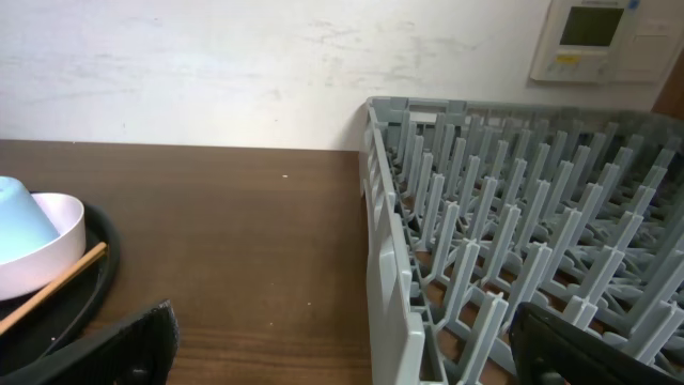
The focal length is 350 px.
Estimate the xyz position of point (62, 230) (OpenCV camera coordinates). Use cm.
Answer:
(-28.0, 4.0, 34.7)

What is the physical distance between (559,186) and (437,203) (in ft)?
0.58

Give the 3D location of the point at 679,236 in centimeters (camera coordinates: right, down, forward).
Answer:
(35.9, 4.8, 36.2)

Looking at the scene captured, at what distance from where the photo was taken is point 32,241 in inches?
12.13

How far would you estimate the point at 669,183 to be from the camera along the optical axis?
0.50 meters

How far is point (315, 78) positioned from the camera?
560mm

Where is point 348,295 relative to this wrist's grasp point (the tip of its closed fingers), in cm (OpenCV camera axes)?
(1.0, 6.3, 23.1)

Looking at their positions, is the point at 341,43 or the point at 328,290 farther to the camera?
the point at 341,43

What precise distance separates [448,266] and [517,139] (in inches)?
12.67

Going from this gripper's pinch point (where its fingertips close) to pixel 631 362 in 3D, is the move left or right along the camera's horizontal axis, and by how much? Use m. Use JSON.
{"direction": "right", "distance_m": 0.053}

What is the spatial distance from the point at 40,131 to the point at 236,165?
0.37m

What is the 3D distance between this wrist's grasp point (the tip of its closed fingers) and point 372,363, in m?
0.19

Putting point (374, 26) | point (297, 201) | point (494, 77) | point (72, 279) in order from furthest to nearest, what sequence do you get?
1. point (494, 77)
2. point (374, 26)
3. point (297, 201)
4. point (72, 279)

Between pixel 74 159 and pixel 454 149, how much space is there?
0.60m

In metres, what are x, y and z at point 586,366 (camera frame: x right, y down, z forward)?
(0.048, 0.034, 0.066)

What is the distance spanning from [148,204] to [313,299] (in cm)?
26.9

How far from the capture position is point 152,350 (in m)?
0.09

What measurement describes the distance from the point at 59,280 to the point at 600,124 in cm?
73.4

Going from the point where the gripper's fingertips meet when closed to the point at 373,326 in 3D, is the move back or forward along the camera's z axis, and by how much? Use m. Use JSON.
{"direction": "forward", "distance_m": 0.182}

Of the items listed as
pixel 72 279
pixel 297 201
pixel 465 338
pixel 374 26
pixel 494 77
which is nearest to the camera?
pixel 465 338

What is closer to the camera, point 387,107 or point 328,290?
point 328,290

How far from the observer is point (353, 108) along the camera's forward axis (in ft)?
1.92

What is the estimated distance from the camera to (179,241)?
38.6cm

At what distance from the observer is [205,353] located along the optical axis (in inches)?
10.61

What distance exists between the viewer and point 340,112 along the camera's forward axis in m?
0.59

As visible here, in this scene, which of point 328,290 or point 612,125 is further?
point 612,125

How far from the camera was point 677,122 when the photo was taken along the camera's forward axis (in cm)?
50.2
